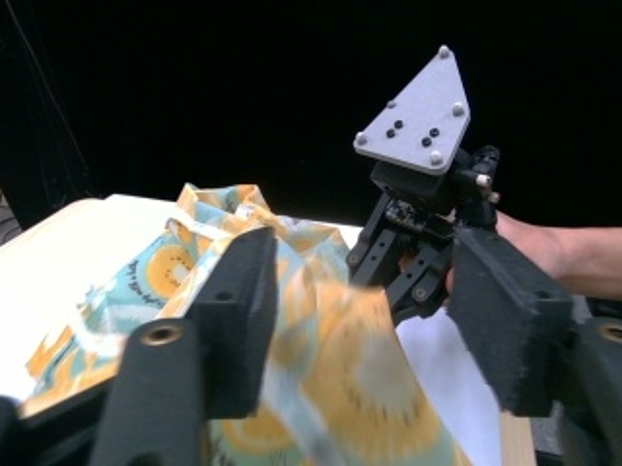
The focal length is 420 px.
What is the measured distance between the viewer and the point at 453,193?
21.1cm

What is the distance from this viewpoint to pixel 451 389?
13.00 inches

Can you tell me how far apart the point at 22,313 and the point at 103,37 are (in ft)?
3.705

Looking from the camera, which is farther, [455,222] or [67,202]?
[67,202]

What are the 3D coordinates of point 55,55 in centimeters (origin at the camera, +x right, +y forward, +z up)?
(-74.1, 124.2, 51.7)

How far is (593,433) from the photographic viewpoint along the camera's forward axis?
0.060 m

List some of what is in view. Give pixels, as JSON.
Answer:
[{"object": "bag", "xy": [341, 360]}]

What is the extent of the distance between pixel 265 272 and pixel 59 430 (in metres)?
0.042

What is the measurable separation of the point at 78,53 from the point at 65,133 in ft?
0.803

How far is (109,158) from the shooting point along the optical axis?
1.470 m

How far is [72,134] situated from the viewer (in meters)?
1.357

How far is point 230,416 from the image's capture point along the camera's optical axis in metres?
0.075

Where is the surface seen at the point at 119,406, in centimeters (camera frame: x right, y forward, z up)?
(-2.4, 5.4, -2.2)

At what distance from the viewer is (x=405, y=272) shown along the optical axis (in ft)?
0.762

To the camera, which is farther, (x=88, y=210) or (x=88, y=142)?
(x=88, y=142)

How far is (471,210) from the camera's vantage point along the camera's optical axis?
220 mm

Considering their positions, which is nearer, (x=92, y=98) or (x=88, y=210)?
(x=88, y=210)

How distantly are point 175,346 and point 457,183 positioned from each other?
170mm
